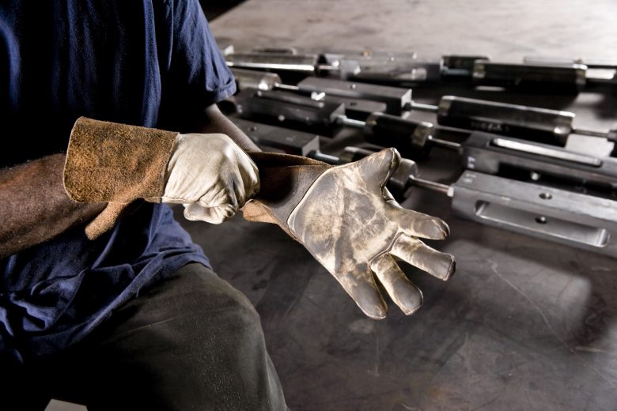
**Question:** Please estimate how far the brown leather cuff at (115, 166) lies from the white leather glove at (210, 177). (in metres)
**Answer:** 0.111 m

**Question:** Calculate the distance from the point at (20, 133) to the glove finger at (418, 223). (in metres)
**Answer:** 0.510 m

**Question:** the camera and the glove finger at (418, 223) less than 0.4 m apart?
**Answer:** No

